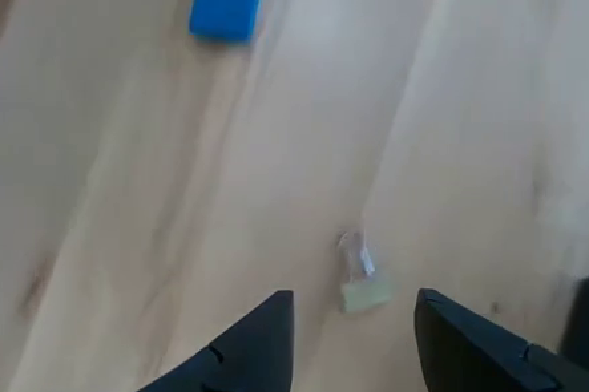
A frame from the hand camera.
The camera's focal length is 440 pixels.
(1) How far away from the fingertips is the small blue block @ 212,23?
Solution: ~4.1 inches.
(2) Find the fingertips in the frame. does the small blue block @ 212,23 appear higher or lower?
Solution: Higher.
